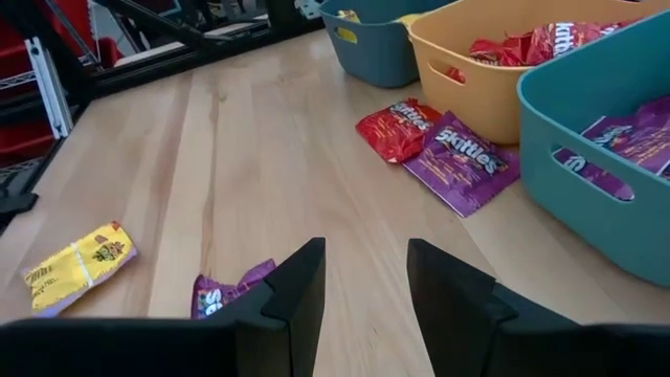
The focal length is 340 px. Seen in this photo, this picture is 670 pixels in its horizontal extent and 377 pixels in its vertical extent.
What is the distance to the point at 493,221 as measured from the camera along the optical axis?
0.776 feet

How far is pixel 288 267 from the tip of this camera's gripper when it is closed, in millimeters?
36

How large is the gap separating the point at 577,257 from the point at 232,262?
0.761 ft

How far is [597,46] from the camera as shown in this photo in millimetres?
231

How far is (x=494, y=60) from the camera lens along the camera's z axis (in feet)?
0.908

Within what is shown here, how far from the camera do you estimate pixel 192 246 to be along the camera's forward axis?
0.280 m

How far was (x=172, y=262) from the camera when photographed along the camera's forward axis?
27.2 centimetres

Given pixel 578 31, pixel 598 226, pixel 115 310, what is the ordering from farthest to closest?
pixel 578 31 > pixel 115 310 > pixel 598 226

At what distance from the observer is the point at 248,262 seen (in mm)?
256

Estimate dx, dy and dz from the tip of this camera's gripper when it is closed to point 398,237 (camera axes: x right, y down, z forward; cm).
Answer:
(3.3, 1.5, 13.5)

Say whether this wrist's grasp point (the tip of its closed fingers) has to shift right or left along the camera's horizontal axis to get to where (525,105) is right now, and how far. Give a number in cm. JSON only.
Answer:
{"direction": "right", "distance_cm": 9.7}

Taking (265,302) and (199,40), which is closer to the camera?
(265,302)

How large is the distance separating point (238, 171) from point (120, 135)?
0.227 meters

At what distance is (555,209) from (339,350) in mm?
161

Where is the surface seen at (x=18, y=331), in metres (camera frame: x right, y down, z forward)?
(-0.033, 0.015, 0.035)

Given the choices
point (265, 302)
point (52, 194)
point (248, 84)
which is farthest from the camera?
point (248, 84)

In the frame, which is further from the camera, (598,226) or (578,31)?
(578,31)

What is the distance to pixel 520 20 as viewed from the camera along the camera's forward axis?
0.367 metres

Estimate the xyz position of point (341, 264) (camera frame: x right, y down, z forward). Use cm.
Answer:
(0.3, 5.1, 23.8)

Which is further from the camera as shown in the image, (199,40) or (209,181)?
(199,40)

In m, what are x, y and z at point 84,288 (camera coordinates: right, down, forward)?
(-0.194, 0.075, 0.259)

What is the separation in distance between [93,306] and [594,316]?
33.1 cm

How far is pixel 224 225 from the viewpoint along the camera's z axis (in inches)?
11.42

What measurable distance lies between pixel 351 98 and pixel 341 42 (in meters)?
0.069

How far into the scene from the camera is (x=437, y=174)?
0.268m

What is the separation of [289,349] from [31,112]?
0.721m

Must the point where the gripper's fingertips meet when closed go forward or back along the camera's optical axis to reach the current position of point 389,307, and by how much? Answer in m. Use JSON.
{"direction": "forward", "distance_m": 0.099}
